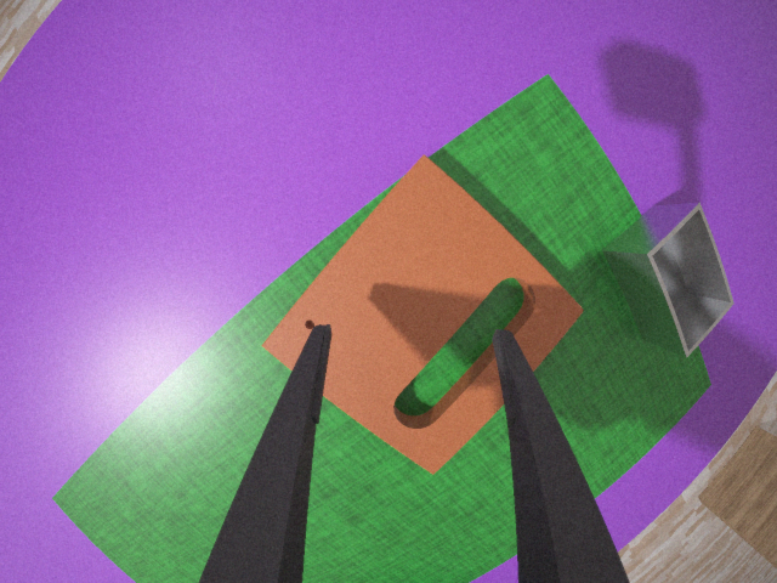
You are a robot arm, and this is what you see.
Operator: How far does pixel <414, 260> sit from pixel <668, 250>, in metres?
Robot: 0.160 metres.
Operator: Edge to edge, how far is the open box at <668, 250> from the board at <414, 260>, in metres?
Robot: 0.033 metres.
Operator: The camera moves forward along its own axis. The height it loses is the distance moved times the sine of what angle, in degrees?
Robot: 82°.
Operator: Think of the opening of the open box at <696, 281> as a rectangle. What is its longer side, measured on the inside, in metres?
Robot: 0.061 metres.
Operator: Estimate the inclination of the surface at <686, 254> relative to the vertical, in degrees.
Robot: 0°.
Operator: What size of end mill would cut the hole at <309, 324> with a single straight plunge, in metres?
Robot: 0.004 metres.
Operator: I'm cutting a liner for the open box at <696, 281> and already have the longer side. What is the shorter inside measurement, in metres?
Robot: 0.044 metres.
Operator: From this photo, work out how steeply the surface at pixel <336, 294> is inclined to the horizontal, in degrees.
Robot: 0°.
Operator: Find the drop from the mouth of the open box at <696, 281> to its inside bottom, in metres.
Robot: 0.038 metres.
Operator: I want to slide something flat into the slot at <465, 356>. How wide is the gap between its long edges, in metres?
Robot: 0.024 metres.
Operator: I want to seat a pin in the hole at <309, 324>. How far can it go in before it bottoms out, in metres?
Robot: 0.004 metres.
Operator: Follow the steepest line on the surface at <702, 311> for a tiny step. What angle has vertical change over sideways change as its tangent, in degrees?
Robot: 90°.
